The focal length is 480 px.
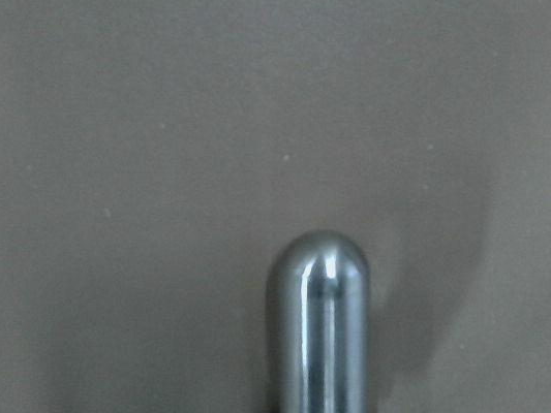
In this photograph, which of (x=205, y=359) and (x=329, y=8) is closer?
(x=329, y=8)

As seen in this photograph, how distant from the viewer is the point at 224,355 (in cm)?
14.6

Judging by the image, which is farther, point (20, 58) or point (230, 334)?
point (230, 334)

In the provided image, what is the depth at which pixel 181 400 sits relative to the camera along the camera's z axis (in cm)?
15.0

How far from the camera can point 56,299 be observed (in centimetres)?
14.0

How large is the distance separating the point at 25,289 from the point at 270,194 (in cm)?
7.6

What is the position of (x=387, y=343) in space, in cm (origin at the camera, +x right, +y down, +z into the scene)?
(3.4, 4.2, 14.7)

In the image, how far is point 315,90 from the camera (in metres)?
0.126

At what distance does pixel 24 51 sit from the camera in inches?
4.76

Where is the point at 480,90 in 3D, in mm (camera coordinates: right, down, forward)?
(55, -31, 127)

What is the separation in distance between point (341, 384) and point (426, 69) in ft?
0.294

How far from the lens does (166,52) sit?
122 mm

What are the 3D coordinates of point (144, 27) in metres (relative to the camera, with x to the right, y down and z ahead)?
(-0.033, -0.046, 0.120)

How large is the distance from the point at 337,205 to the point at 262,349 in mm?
50

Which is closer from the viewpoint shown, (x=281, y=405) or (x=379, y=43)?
(x=379, y=43)

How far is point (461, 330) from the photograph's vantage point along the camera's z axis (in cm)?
14.7

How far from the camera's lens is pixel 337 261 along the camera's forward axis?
13.5cm

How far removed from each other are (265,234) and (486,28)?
3.19 inches

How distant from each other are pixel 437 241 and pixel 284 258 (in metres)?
0.045

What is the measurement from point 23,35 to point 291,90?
0.228ft

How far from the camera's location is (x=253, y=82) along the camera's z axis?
0.125 meters
